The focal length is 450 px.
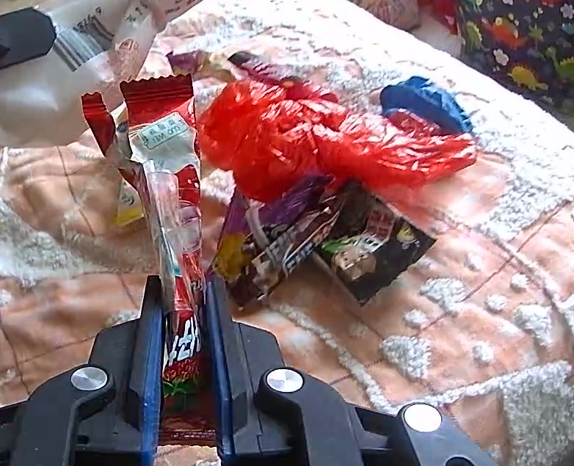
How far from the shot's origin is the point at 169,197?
0.112 m

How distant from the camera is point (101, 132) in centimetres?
12.0

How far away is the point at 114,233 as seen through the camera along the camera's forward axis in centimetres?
25.7

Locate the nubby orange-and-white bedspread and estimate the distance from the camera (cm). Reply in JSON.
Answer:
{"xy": [481, 301], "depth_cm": 20.8}

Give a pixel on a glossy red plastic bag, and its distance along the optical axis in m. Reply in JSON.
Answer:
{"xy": [304, 140], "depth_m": 0.219}

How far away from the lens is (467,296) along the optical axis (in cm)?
21.1

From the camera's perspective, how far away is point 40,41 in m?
0.122

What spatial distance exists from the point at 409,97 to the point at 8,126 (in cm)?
23.1

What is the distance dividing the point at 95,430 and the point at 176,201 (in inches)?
2.47

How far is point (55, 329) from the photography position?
8.37 inches

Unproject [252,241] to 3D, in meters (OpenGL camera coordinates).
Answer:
(-0.016, -0.004, -0.219)

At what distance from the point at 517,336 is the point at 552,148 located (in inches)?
5.43

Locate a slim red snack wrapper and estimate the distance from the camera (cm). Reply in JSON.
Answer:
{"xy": [170, 169], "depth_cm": 11.5}

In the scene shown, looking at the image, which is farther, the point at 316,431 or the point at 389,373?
the point at 389,373

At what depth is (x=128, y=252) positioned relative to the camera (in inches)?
9.85

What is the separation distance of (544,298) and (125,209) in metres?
0.236

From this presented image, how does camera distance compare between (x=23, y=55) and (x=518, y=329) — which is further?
(x=518, y=329)

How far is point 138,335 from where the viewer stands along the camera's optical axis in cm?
9.0

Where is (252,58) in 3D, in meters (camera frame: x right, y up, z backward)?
(-0.023, 0.129, -0.318)
